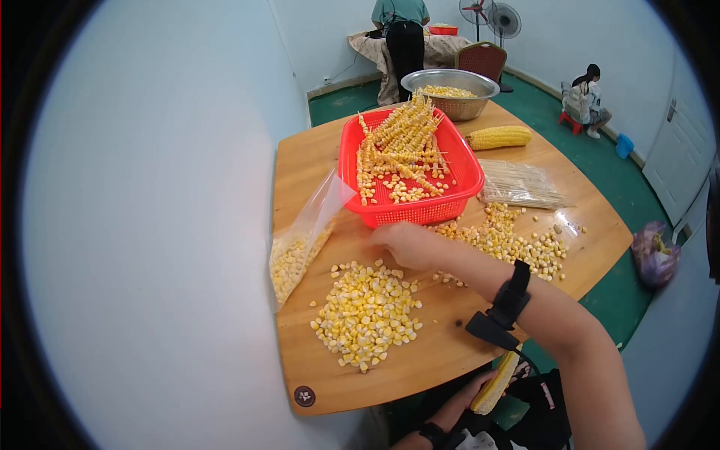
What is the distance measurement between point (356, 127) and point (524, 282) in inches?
19.18

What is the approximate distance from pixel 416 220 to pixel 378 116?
30.2 centimetres

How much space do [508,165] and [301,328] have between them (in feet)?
1.690

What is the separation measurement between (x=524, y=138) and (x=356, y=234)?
1.622 feet

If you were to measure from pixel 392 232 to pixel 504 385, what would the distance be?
432mm

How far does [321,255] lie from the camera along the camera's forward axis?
0.405 metres

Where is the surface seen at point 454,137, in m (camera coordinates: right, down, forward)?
(0.162, -0.182, 0.427)

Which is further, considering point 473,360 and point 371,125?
point 371,125

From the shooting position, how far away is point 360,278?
0.348m

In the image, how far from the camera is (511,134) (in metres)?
0.474

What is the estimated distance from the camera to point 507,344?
0.724 feet

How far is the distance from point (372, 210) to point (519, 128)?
1.500 ft

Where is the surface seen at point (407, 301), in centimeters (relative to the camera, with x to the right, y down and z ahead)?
(4.6, 10.8, 31.8)

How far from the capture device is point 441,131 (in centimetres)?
48.1

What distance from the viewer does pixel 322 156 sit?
61.2 cm

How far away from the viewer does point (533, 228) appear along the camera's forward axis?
14.37 inches

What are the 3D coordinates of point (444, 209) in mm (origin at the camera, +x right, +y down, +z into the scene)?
(121, -30, 390)

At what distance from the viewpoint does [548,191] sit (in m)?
0.376

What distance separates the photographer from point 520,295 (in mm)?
205
